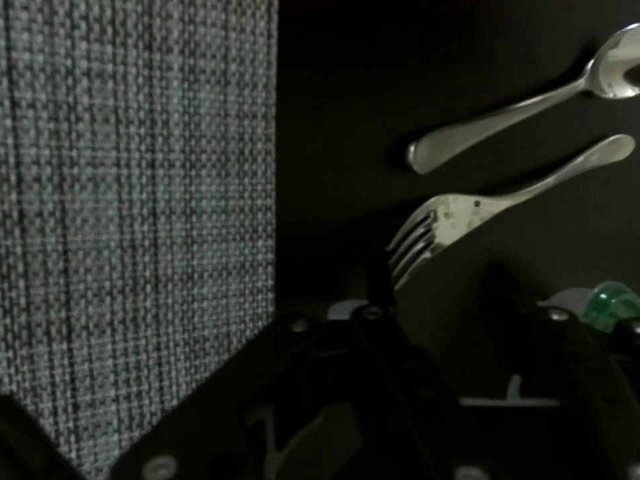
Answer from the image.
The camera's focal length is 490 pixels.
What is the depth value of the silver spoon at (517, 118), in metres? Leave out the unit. 0.203
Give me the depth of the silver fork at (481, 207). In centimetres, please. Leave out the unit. 20.3
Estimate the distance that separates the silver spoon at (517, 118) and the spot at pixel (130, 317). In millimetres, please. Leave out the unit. 167
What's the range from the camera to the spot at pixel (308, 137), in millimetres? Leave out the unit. 156
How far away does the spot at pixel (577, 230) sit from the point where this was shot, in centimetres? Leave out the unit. 24.5
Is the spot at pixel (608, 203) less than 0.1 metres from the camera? No
